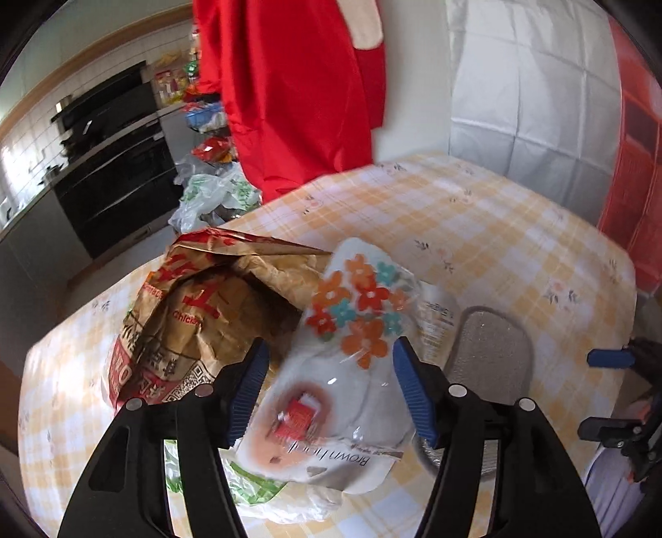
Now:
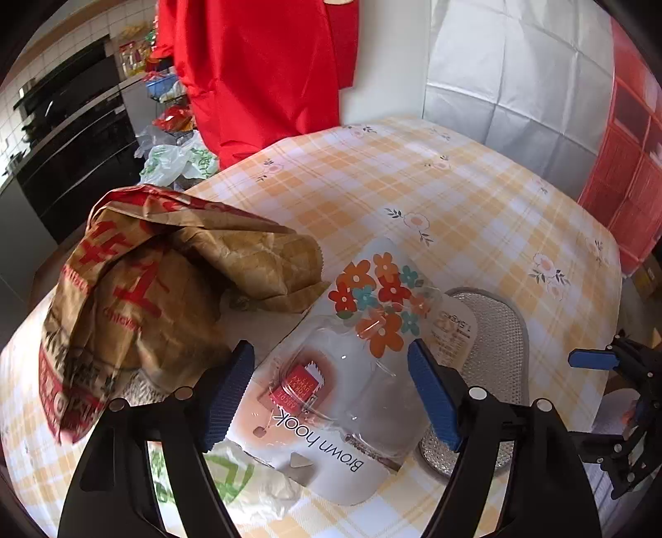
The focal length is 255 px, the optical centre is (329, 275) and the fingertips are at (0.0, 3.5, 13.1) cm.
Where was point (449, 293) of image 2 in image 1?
[464, 312]
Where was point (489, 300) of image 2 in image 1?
[501, 319]
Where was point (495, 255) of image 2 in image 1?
[511, 279]
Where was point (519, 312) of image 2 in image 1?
[529, 330]
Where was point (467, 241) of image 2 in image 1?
[486, 268]
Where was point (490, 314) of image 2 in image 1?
[500, 331]
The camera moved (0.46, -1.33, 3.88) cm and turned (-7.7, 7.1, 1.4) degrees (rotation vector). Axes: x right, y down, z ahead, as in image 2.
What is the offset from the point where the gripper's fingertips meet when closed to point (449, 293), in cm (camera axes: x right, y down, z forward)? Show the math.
Match in image 1: (464, 312)
Lens distortion: too large to triangulate
Estimated depth: about 20.7 cm
Right of the camera: about 10.5 cm
Down from the camera: about 1.6 cm
Offset = (right, down, depth) - fingertips = (10.5, 1.6, 20.7) - (0.0, 3.5, 13.1) = (10.5, -1.9, 7.6) cm
Is that point where the fingertips would close? no
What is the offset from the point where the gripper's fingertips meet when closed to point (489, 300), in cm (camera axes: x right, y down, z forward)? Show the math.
Match in image 1: (501, 319)
Lens distortion: too large to triangulate
Estimated depth: about 18.6 cm
Right of the camera: about 13.7 cm
Down from the camera: about 2.2 cm
Offset = (right, down, depth) - fingertips = (13.7, 2.2, 18.6) - (0.0, 3.5, 13.1) = (13.7, -1.3, 5.5) cm
Is that point where the fingertips would close? no
